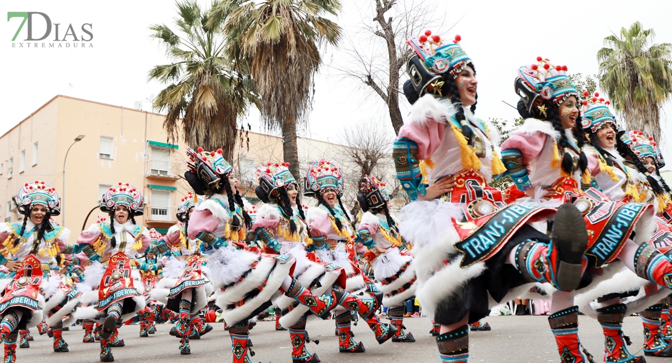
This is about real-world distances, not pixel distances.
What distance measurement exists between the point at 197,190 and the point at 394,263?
269 centimetres

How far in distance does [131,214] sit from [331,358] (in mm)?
4017

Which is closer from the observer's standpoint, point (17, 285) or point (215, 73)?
point (17, 285)

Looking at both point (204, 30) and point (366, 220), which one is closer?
point (366, 220)

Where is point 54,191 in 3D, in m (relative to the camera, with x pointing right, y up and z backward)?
(-3.79, -0.13, -7.94)

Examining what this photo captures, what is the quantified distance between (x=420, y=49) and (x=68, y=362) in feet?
19.7

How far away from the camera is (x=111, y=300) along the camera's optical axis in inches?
292

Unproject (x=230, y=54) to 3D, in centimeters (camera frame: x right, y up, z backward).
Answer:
(-300, 362, -1684)

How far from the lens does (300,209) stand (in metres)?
7.71

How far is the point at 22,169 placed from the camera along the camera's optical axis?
104 feet

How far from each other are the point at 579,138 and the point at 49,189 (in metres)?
6.57

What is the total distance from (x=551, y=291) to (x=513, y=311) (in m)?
9.17

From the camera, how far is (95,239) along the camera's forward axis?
8234 millimetres

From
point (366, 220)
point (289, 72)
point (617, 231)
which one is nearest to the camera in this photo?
point (617, 231)

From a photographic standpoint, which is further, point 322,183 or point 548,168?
point 322,183

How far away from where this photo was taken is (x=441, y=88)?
4059 millimetres

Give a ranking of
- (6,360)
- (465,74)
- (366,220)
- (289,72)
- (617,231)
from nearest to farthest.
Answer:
(617,231), (465,74), (6,360), (366,220), (289,72)

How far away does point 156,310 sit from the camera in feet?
36.6

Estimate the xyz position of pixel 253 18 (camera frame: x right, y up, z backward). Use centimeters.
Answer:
(-222, 442, -1598)

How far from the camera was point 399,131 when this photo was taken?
3838 millimetres

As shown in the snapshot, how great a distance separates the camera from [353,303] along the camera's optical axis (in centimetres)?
617

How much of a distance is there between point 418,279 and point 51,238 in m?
5.80

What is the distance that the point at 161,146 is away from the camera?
31.1m
